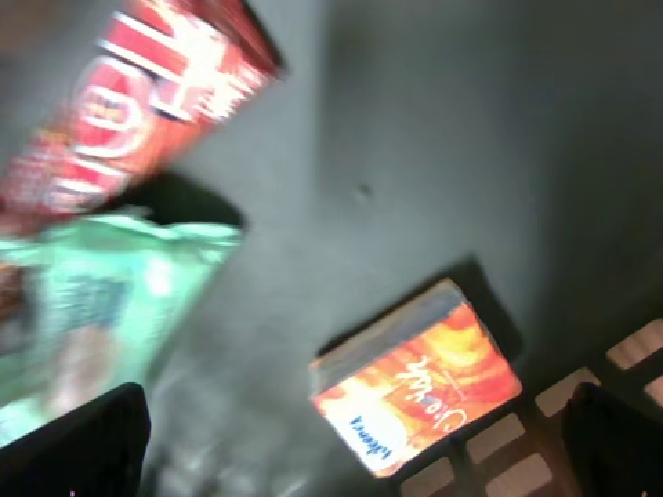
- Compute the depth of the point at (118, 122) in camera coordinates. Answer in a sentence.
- It's about 15.8 cm away.
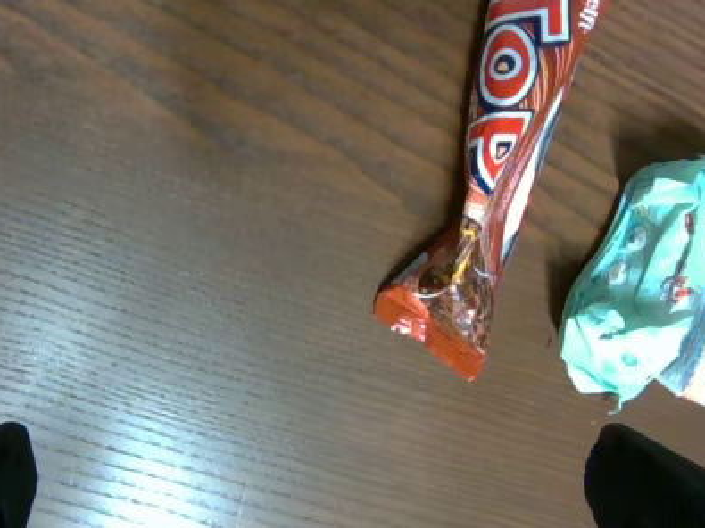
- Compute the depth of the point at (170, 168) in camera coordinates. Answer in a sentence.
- It's about 22.0 cm away.
